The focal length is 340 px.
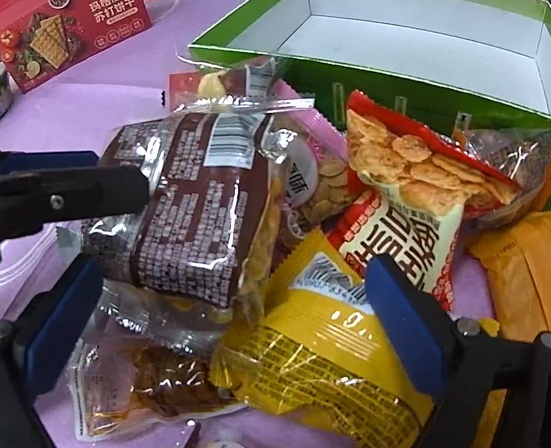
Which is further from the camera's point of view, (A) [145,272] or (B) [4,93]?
(B) [4,93]

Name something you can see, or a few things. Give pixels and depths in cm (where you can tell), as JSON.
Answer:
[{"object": "orange pack", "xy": [533, 280]}, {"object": "red-and-white chip bag", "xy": [407, 192], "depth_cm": 12.4}, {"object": "brown pack", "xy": [192, 203], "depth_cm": 12.1}, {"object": "yellow pack", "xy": [319, 358], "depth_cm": 11.2}]

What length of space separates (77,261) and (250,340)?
68 mm

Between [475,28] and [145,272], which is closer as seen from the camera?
[145,272]

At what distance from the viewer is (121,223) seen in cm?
12.1

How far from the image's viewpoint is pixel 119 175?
0.363 ft

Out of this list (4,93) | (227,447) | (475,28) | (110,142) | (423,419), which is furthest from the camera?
(4,93)

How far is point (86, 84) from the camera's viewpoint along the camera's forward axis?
33.4 centimetres

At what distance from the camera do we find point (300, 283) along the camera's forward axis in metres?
0.140

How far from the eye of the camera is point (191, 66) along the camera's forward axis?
315 millimetres

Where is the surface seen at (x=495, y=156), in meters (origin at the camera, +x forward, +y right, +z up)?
(0.136, 0.107, 0.027)

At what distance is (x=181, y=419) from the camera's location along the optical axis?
5.34 inches

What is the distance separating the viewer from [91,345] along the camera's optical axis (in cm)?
15.1

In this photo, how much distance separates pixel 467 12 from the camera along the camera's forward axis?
25.1 centimetres

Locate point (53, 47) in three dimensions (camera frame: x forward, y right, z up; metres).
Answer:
(0.349, -0.309, 0.238)

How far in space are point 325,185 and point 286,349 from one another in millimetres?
87

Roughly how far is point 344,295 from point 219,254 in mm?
49

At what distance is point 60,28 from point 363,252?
467mm
